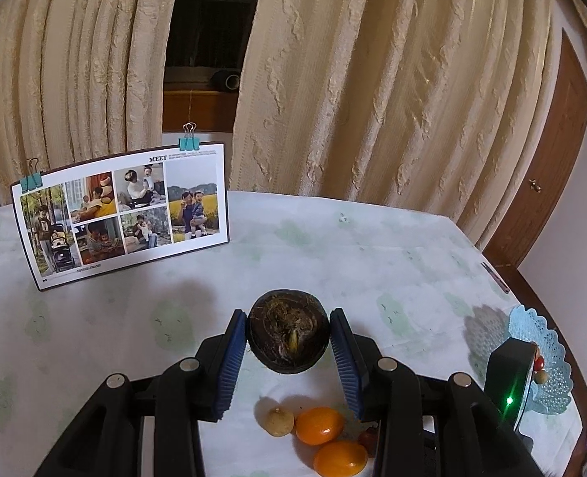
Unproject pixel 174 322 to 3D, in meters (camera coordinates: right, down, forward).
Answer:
(-0.128, 0.090, 0.246)

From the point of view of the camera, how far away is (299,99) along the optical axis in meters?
0.549

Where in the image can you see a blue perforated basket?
(550, 363)

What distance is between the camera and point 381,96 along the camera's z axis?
524 millimetres

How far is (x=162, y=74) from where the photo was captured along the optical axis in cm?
44.1

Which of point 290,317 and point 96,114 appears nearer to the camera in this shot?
point 290,317

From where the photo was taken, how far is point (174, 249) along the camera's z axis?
31.9 centimetres

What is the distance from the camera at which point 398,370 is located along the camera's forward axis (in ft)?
0.229

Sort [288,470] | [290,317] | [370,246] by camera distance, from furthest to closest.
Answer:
[370,246], [288,470], [290,317]

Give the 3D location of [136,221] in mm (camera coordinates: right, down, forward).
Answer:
(-195, -23, 276)

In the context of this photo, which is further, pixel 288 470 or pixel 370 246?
pixel 370 246

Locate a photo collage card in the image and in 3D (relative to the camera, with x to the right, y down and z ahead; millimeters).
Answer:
[124,213], at (-205, -33, 263)

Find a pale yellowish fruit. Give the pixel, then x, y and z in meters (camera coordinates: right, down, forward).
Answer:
(279, 422), at (-0.010, 0.151, 0.171)

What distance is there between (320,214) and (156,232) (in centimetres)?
28.8

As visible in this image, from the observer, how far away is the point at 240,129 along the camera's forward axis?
0.559m

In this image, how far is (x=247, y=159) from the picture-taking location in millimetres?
649

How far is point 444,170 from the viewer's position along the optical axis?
2.539ft

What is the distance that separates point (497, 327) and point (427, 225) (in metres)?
0.297

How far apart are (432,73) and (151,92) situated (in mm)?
708

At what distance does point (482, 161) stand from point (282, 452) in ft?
3.409
